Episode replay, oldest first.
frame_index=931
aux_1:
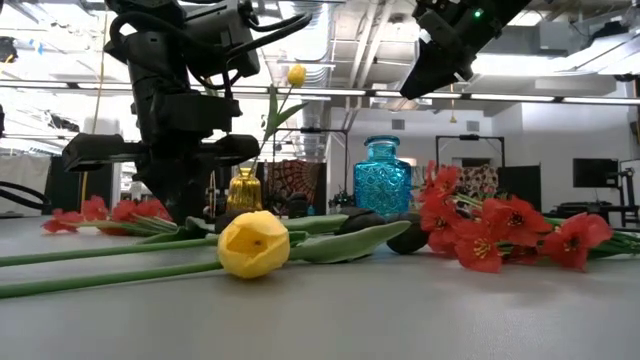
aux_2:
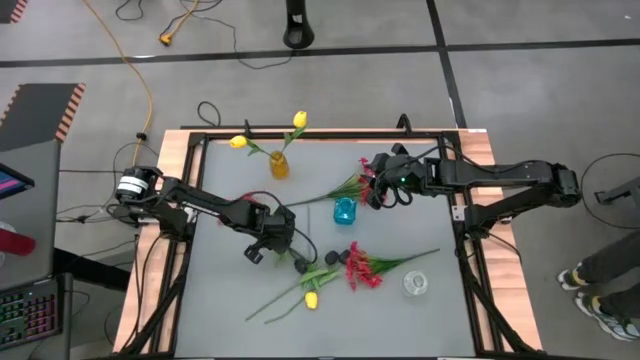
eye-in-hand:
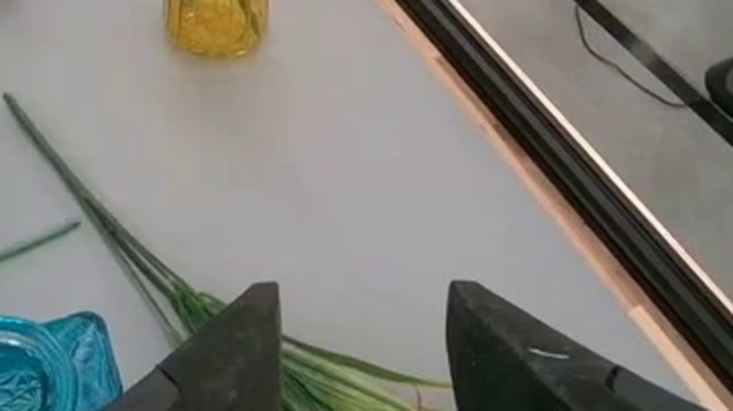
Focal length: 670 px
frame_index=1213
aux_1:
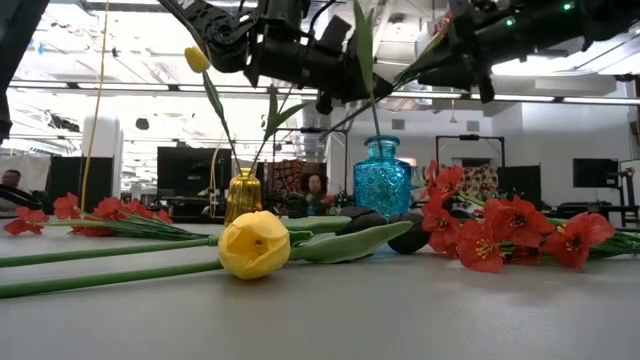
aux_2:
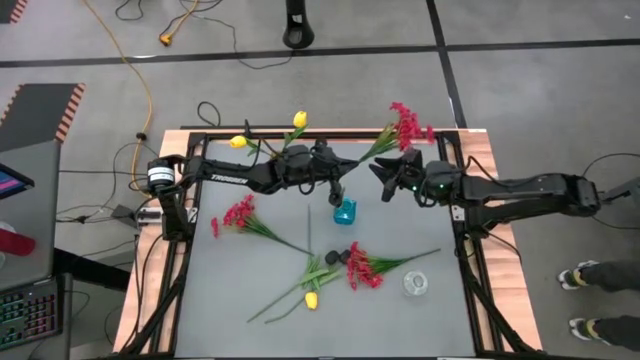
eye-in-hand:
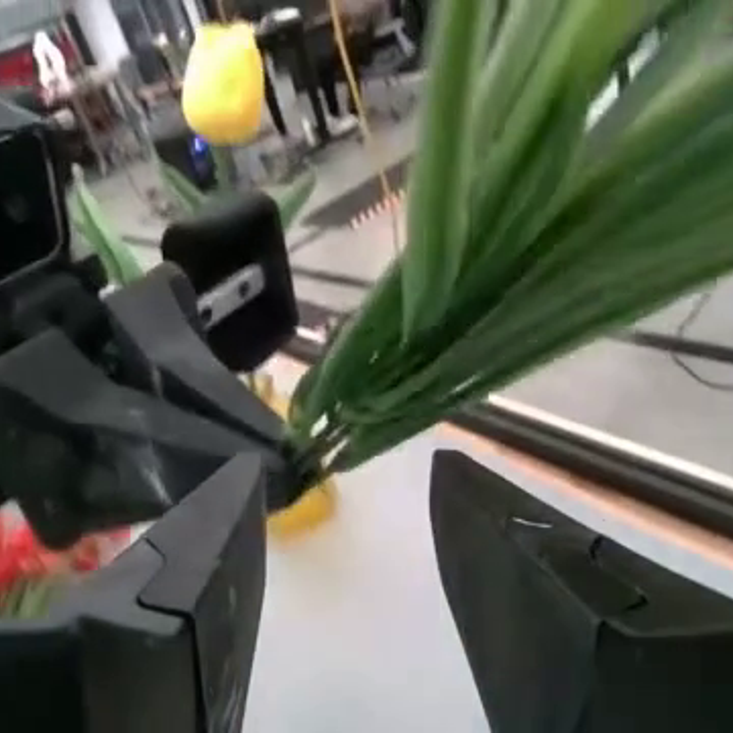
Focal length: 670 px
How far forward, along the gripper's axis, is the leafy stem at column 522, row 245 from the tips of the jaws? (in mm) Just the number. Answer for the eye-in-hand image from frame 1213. 6
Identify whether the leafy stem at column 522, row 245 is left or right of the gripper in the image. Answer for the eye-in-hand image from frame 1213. right
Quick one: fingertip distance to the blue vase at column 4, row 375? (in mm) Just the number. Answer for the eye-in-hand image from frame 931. 123
